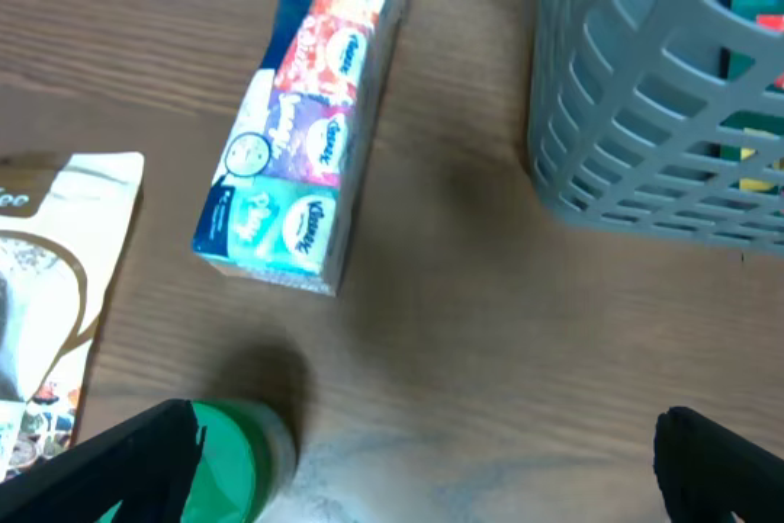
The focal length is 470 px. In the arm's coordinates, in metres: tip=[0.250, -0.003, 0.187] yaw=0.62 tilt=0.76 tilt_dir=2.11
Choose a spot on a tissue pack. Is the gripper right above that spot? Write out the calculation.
Tissue pack: at (302, 138)
Where the gripper would land: (400, 414)
Offset right in the image: about -0.062 m
Offset up in the image: about 0.151 m
Image right, in the arm's axes = (cos(yaw), sin(yaw)) = (cos(0.62), sin(0.62)) = (0.814, 0.581)
Image up, in the arm's axes = (-sin(yaw), cos(yaw)) = (-0.581, 0.814)
Move = offset right * image right + offset up * image up = -0.062 * (0.814, 0.581) + 0.151 * (-0.581, 0.814) = (-0.138, 0.087) m
Target = tip + move = (0.250, -0.003) + (-0.138, 0.087) = (0.112, 0.084) m
Length of the move = sqrt((-0.138)^2 + 0.087^2) = 0.163 m
Lined up (within 0.02 m)? 0.163 >= 0.02, so no
